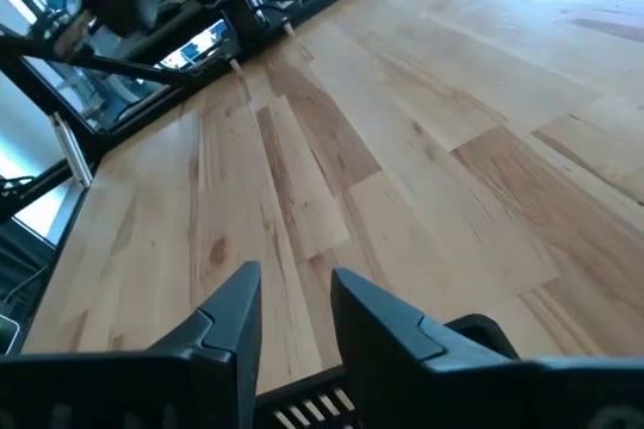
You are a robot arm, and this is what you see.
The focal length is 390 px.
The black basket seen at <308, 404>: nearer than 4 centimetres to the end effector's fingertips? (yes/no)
no
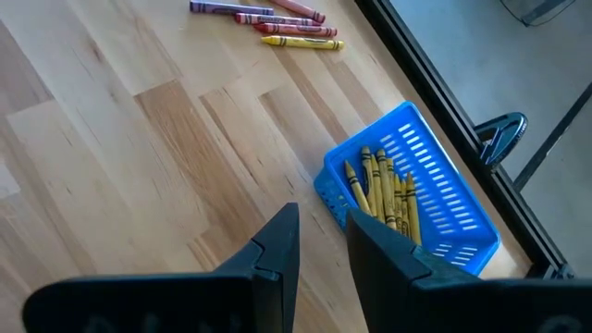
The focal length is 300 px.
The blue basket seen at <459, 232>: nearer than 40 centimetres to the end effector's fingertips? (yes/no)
yes
